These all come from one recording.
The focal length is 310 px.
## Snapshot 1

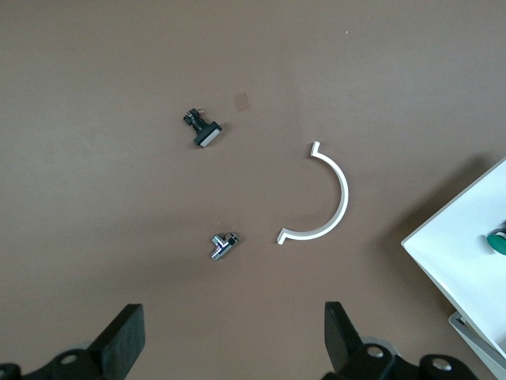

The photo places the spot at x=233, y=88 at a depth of 53.7 centimetres.
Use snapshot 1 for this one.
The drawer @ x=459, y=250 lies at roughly 50.0 centimetres from the camera.
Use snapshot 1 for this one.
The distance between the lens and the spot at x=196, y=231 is 57.2 centimetres.
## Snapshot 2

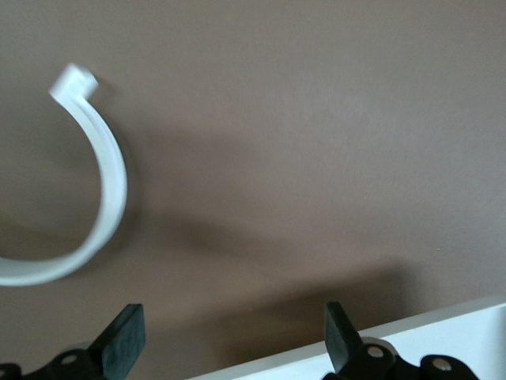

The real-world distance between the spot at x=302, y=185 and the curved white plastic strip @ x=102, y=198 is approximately 15.2 centimetres.
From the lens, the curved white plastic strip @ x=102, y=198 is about 22.2 centimetres away.
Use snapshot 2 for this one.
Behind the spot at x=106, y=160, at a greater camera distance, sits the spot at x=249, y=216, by 3.6 centimetres.
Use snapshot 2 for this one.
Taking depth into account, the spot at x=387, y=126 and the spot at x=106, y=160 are 21.6 centimetres apart.
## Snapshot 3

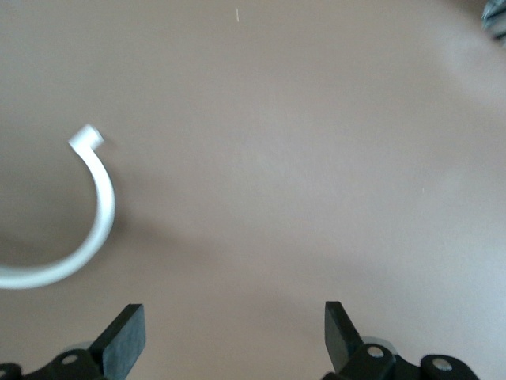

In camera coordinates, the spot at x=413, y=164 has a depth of 40.6 centimetres.
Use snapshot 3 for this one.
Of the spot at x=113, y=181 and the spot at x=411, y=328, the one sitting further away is the spot at x=411, y=328.
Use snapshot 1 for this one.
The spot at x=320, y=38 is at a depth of 52.3 centimetres.
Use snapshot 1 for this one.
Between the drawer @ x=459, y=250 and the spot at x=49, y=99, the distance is 75.5 centimetres.
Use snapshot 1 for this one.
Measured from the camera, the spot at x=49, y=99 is 54.7 centimetres away.
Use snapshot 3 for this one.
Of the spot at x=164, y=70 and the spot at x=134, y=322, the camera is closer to the spot at x=134, y=322.
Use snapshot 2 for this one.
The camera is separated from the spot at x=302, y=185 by 25.0 centimetres.
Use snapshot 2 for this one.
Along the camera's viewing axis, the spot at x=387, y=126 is 24.4 centimetres out.
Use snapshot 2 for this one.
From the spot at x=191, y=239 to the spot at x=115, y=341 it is 13.5 centimetres.
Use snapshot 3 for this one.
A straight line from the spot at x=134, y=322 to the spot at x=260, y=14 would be 32.8 centimetres long.
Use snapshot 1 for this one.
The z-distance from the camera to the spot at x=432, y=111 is 53.4 centimetres.
